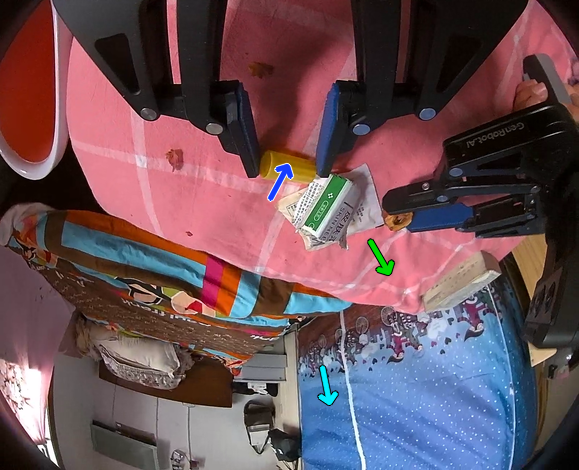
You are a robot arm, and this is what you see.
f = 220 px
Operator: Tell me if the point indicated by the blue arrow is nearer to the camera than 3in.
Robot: No.
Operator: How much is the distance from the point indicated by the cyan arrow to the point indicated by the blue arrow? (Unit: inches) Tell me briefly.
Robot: It's about 54.3in.
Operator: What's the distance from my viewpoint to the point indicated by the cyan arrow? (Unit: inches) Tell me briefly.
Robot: The depth is 39.0in.
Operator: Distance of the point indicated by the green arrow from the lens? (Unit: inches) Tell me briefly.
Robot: It's about 9.0in away.
